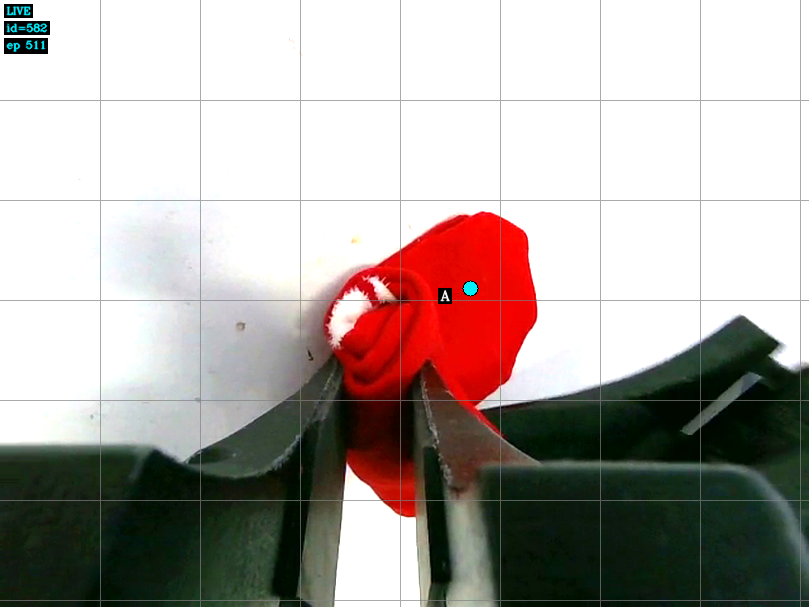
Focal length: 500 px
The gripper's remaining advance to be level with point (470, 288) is 3.8 cm.
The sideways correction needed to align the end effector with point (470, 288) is 3.0 cm right.
